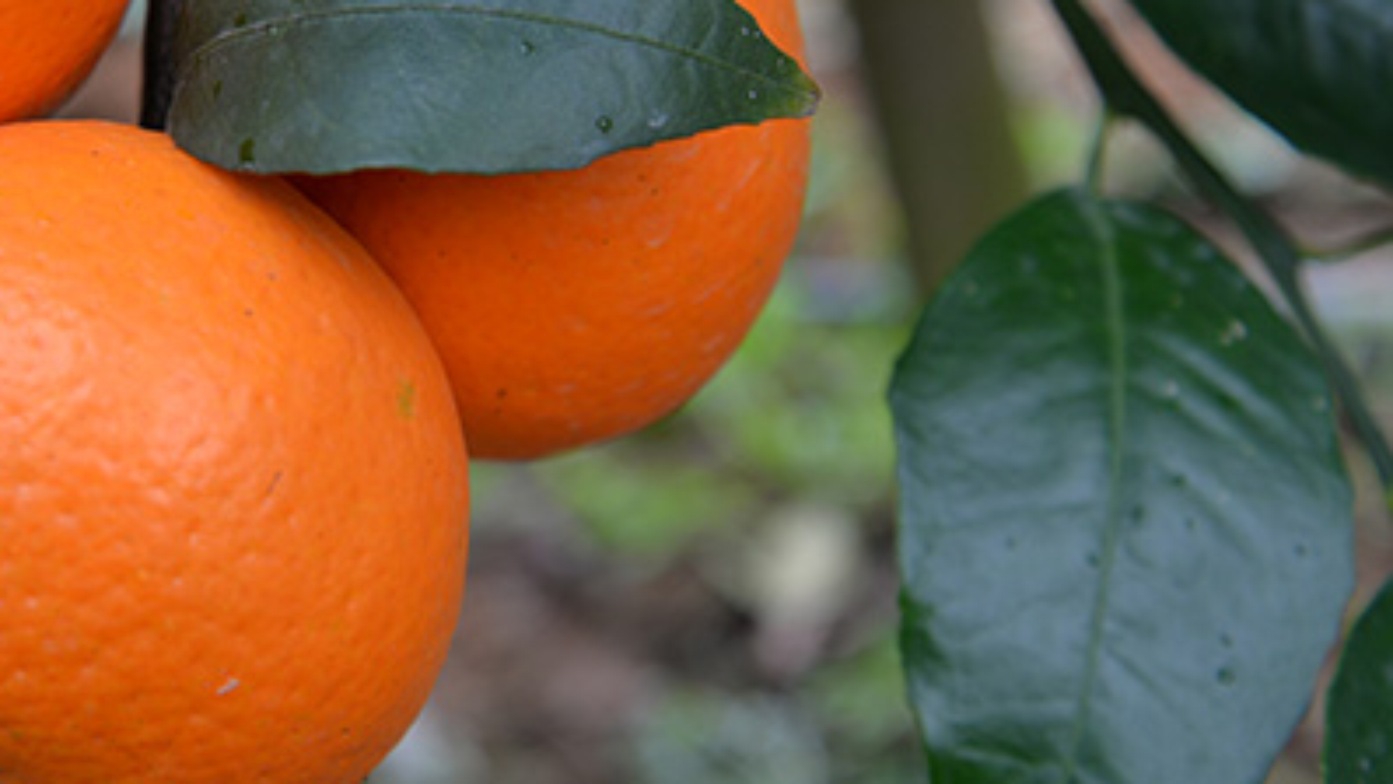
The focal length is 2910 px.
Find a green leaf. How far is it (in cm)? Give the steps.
Position in the image: (460, 33)
Edges: (180, 26), (810, 82)
Apparent span = √((810 − 180)² + (82 − 26)²) = 632 px
Physical span ≈ 5.5 cm
Depth = focal length × physical span ÷ apparent span = 2910 × 5.5 ÷ 632 = 25.3 cm
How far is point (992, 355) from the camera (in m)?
0.301
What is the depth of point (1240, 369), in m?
0.302
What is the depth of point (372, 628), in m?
0.259
